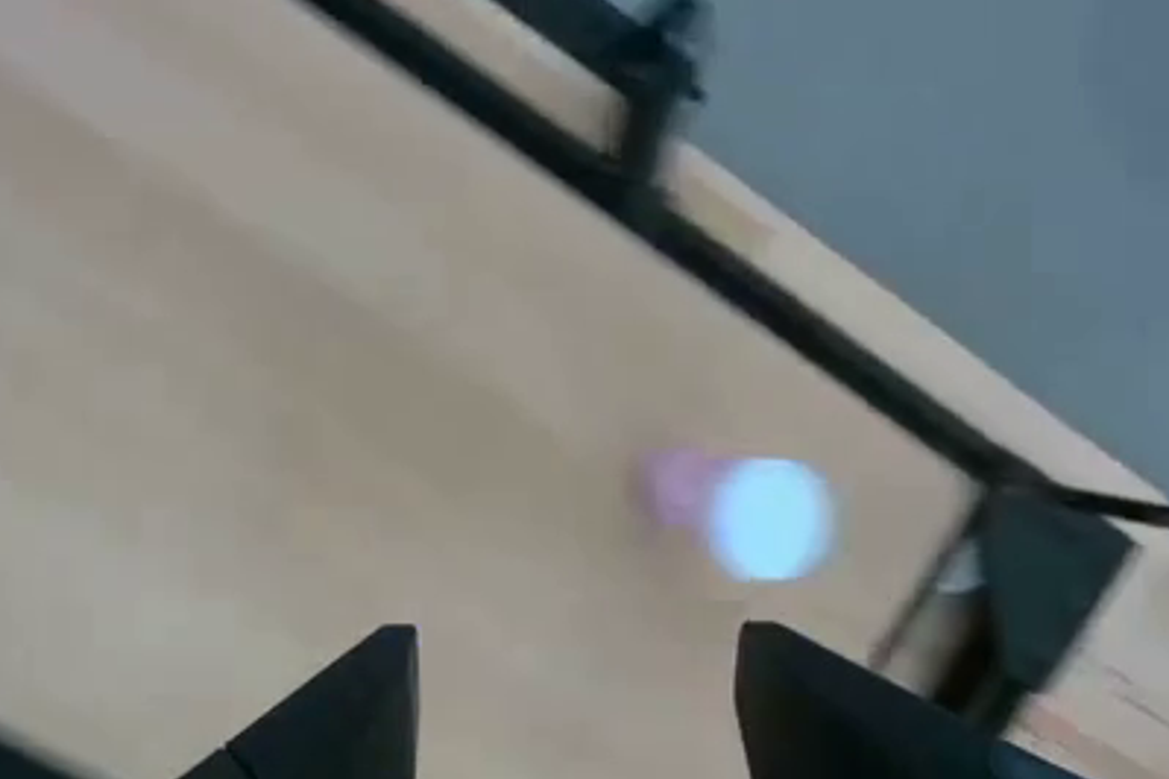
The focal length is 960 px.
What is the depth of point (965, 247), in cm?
119.1
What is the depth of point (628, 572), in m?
0.27
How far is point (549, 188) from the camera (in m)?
0.25
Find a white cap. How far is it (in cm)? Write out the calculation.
Pixel: (772, 505)
Endpoints: (707, 519), (833, 519)
Span in the image = 833 − 707 = 126 px
Actual span ≈ 2.8 cm
Distance = focal length × actual span / span in the image = 960 × 2.8 / 126 = 21.3 cm
